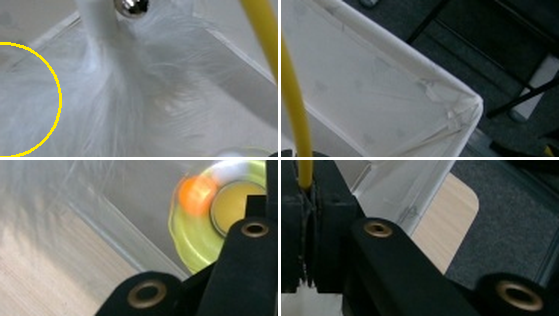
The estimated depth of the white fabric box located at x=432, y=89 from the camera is 12in.
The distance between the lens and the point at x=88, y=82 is 17in.
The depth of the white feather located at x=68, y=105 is 16in.
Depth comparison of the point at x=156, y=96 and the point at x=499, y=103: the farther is the point at x=499, y=103.
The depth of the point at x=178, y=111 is 17in.
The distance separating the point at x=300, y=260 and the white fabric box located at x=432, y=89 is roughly 11in.
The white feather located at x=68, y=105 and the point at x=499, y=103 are 57in apart.
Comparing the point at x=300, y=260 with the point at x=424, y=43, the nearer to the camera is the point at x=300, y=260.
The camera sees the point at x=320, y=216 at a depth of 3in.
